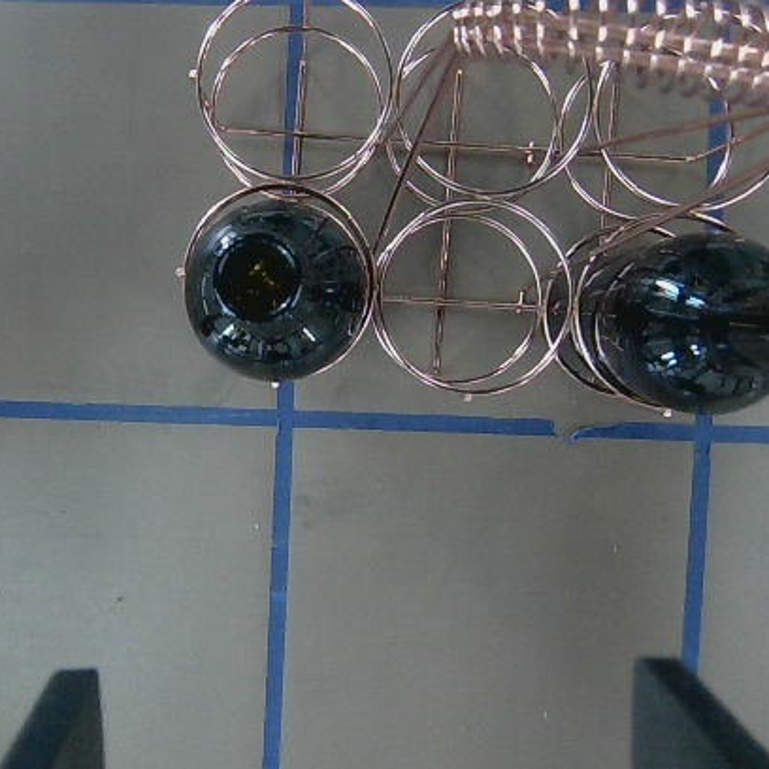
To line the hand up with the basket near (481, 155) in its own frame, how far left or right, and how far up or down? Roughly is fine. Move the gripper 4 inches to the right and 6 inches up.
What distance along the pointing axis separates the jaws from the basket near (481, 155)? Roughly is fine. 14 inches more.
